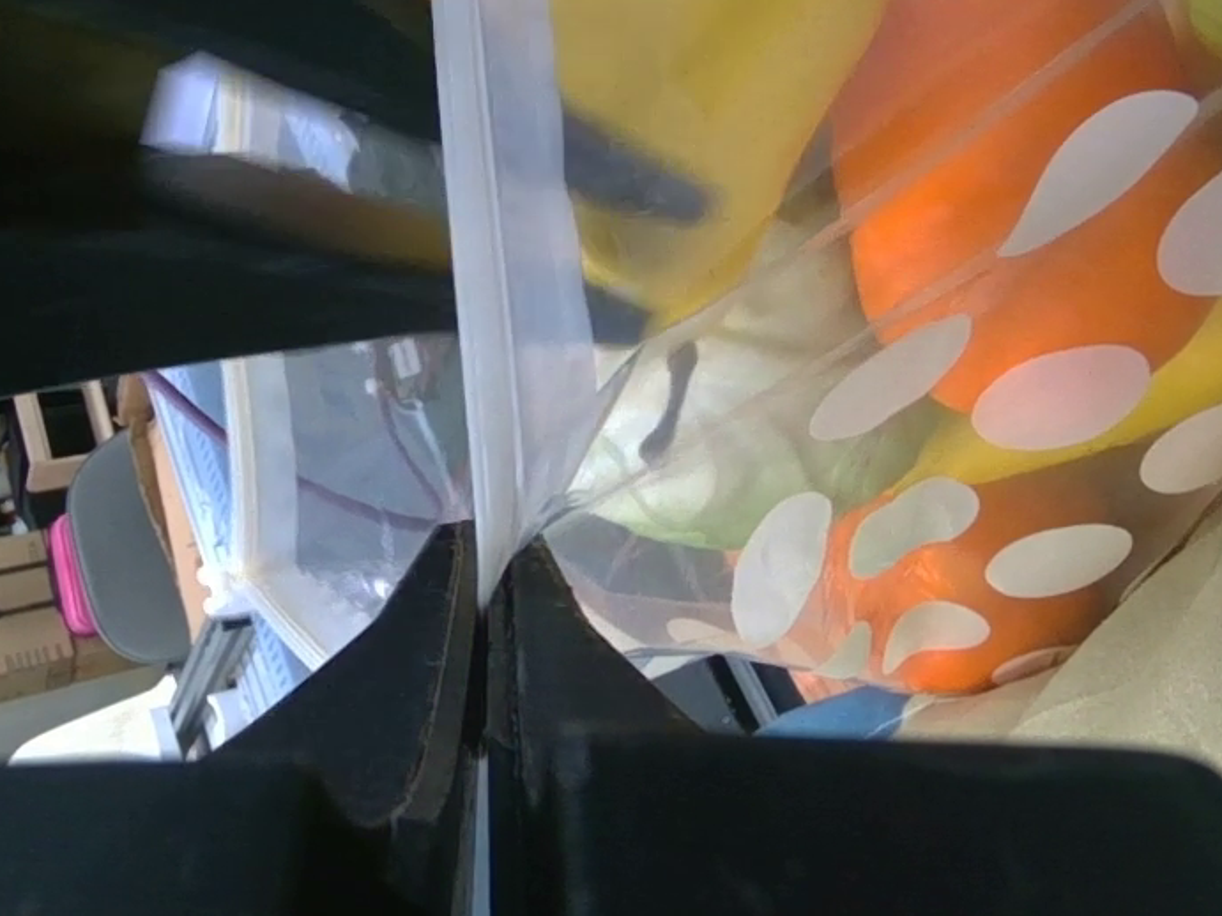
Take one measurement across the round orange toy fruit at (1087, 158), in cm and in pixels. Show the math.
True span ≈ 4.9 cm
Opposite edges: (874, 205), (1204, 133)
Apparent span = √((1204 − 874)² + (205 − 133)²) = 338 px
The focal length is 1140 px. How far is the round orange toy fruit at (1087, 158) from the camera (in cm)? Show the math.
Depth = focal length × true span / apparent span = 1140 × 4.9 / 338 = 16.5 cm
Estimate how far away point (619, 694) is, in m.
0.088
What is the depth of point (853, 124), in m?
0.167
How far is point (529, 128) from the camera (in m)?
0.124
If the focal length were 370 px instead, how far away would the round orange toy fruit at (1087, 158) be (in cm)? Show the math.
Depth = focal length × true span / apparent span = 370 × 4.9 / 338 = 5.4 cm
